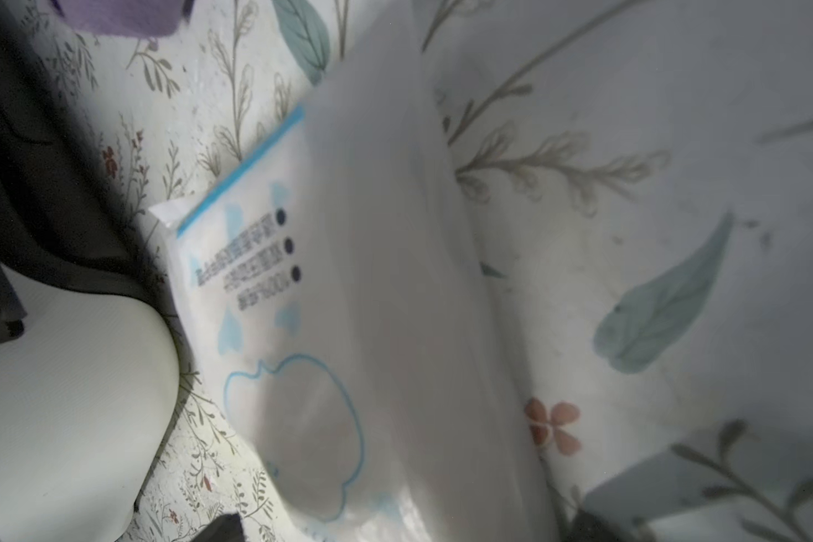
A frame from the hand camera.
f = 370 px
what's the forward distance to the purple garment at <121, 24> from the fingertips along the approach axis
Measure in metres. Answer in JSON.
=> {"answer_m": 0.071}
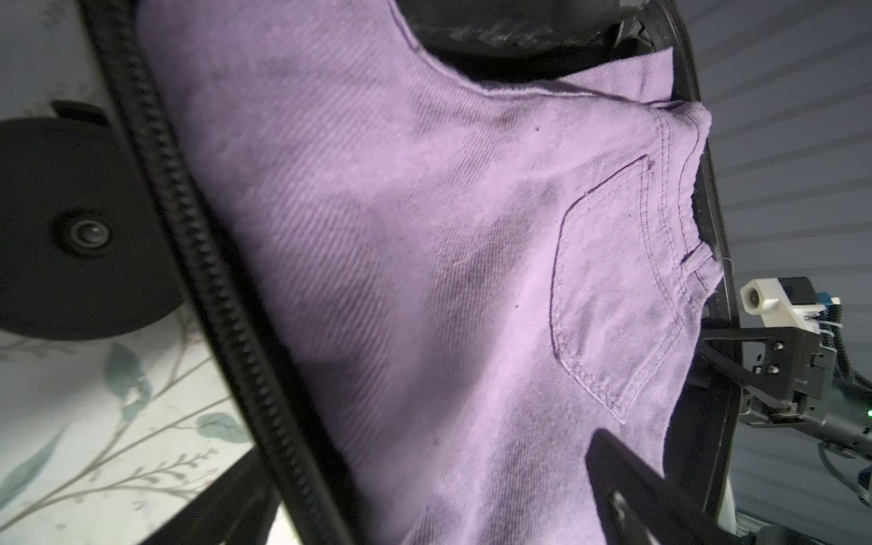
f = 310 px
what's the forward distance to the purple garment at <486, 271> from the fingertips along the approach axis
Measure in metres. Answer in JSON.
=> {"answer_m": 0.060}
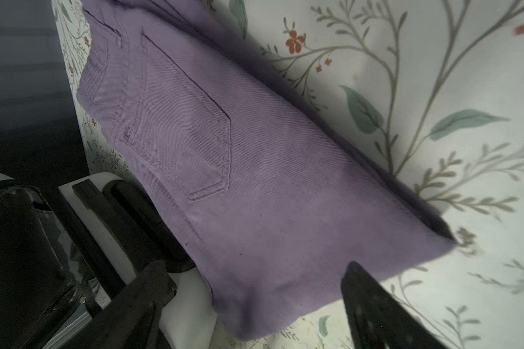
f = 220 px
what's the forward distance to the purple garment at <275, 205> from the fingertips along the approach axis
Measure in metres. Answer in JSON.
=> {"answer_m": 0.072}
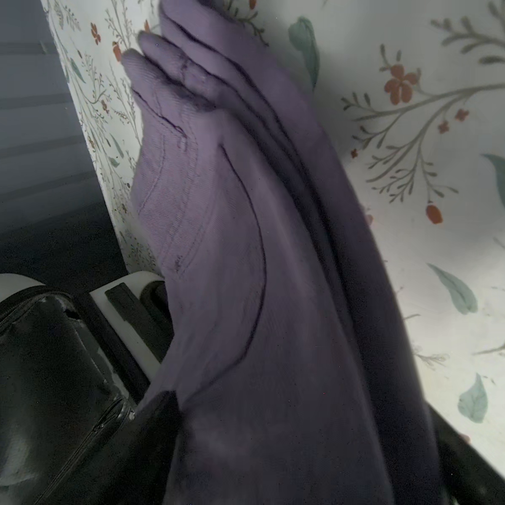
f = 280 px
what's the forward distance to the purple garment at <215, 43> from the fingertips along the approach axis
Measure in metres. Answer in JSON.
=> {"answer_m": 0.110}
